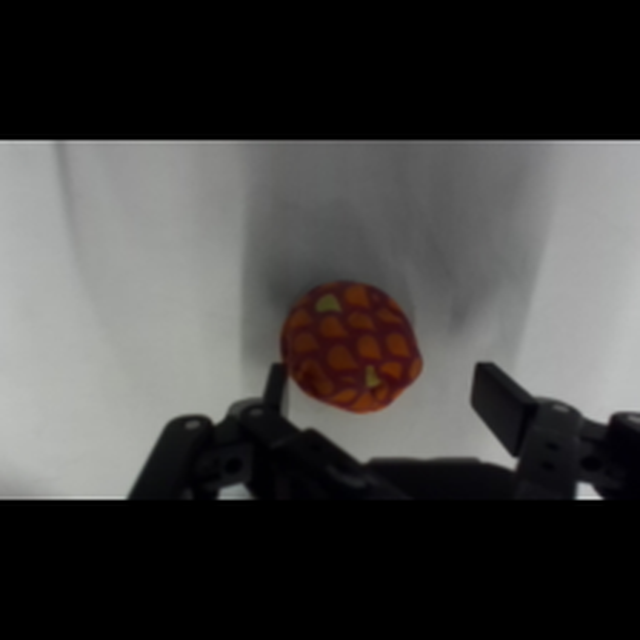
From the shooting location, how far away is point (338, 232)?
0.569ft

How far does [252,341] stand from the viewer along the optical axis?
0.188m

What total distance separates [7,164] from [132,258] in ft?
0.222

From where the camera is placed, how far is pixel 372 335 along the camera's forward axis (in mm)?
148

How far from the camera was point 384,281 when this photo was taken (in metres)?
0.181

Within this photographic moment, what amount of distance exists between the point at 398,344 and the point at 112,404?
6.40 inches

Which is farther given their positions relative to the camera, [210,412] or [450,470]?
[210,412]

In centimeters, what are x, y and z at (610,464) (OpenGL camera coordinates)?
(8.9, -4.3, -10.6)

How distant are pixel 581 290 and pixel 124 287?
9.48 inches

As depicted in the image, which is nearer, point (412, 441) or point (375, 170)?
point (375, 170)

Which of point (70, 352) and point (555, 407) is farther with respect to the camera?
point (70, 352)

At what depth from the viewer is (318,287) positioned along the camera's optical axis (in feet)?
0.541

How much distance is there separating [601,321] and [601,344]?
14mm

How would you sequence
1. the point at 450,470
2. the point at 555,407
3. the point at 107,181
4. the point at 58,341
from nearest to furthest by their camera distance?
the point at 450,470 → the point at 555,407 → the point at 107,181 → the point at 58,341

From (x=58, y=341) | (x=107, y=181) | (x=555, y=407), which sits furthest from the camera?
(x=58, y=341)

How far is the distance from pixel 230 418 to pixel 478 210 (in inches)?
5.98

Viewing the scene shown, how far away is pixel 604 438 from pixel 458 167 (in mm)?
128

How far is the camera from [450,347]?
7.55 inches

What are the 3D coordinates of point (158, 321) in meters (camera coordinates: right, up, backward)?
(-0.086, 0.002, -0.183)

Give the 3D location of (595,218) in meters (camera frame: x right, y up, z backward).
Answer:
(0.139, 0.054, -0.175)

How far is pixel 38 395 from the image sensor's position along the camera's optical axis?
193mm

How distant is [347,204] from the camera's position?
6.69 inches

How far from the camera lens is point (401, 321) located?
0.511 feet
